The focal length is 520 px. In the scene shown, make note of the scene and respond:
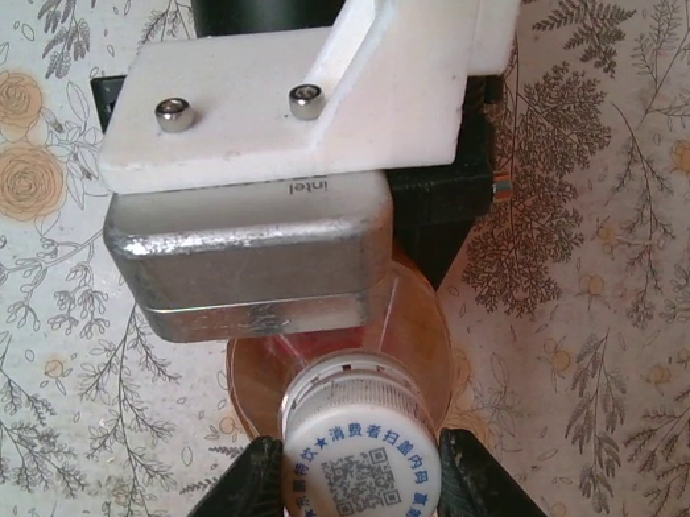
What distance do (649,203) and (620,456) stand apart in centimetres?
14.9

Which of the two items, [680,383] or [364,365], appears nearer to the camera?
[364,365]

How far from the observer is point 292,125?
0.255 feet

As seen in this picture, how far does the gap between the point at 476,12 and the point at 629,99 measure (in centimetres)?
27.9

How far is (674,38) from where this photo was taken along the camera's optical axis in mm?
297

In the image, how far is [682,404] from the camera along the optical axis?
0.298 m

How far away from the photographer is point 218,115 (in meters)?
0.082

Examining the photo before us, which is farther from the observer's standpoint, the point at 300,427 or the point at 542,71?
the point at 542,71

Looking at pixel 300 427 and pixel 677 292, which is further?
pixel 677 292

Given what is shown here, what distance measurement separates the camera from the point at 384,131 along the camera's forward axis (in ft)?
0.244

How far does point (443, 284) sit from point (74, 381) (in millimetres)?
202

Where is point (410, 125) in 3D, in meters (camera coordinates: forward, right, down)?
(0.074, 0.009, -0.019)

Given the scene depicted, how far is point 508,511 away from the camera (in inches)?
2.39

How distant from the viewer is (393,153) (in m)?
0.077

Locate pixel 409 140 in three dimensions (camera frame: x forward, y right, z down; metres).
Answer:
(0.076, 0.009, -0.017)

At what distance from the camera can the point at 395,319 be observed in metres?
0.126

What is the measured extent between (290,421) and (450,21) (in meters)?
0.070

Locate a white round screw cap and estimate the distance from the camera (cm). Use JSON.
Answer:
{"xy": [359, 476], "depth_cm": 8.9}
